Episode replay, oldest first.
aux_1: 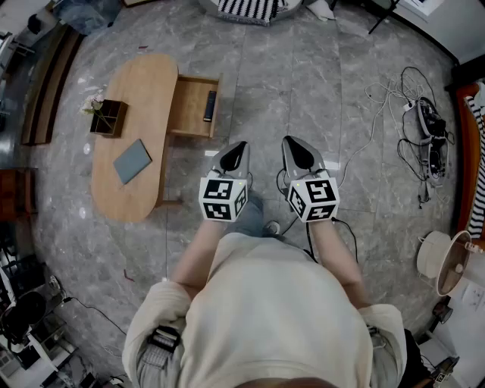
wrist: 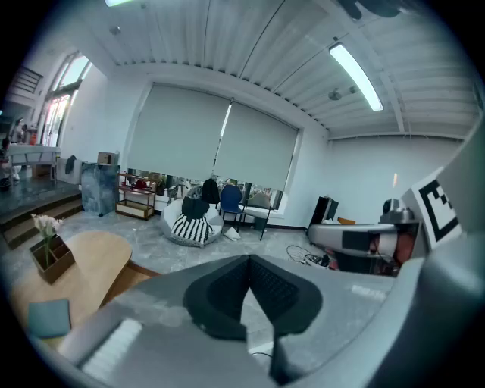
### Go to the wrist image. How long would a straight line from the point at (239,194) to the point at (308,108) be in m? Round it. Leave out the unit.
2.5

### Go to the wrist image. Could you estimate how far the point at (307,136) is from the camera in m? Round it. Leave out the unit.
2.4

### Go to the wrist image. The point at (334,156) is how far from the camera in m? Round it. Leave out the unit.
2.6

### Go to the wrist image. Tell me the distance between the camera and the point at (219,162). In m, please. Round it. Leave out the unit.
2.1

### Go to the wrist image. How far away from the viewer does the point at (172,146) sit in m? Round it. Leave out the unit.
1.8

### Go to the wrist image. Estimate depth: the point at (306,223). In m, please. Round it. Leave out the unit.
3.0

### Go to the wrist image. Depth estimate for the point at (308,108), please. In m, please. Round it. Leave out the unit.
2.0

